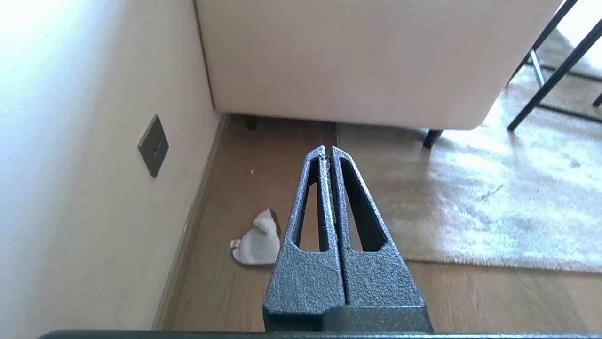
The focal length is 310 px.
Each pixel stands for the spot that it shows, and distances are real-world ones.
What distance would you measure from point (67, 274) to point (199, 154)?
519 mm

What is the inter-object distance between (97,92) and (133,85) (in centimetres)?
9.1

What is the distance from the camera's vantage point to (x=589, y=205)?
1.005m

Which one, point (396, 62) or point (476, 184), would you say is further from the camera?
point (476, 184)

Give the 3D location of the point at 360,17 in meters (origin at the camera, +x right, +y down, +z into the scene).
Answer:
(0.146, -0.372, 0.724)

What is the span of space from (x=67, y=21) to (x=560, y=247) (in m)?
1.225

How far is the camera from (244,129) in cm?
113.1

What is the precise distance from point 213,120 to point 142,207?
498mm

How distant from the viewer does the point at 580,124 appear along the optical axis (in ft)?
4.225

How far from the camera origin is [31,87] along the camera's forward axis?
0.957 feet

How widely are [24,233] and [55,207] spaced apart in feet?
0.139

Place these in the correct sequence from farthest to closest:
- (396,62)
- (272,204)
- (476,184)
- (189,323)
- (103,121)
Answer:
(476,184)
(272,204)
(396,62)
(189,323)
(103,121)

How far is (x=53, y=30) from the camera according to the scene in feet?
1.030

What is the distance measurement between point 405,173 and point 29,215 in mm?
967

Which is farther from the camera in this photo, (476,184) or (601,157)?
(601,157)

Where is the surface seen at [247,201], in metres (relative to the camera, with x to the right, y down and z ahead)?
(-0.159, 0.082, 0.932)

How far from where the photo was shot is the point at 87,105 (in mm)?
373

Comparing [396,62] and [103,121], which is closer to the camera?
[103,121]

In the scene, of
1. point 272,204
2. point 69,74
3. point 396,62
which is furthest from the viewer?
point 272,204

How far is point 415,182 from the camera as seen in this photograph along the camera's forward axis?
101.4cm

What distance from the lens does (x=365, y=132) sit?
3.780 feet

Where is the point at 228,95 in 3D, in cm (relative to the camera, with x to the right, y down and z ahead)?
(-21.1, -23.5, 91.1)

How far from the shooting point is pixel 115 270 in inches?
18.37
